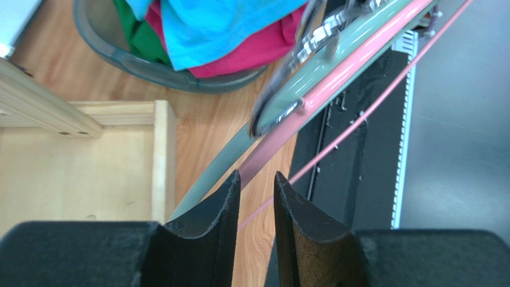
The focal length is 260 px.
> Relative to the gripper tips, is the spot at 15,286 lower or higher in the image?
lower
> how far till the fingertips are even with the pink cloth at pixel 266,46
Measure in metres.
0.187
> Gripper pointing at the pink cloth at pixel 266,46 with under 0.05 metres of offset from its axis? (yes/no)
yes
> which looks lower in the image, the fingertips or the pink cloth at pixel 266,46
the fingertips
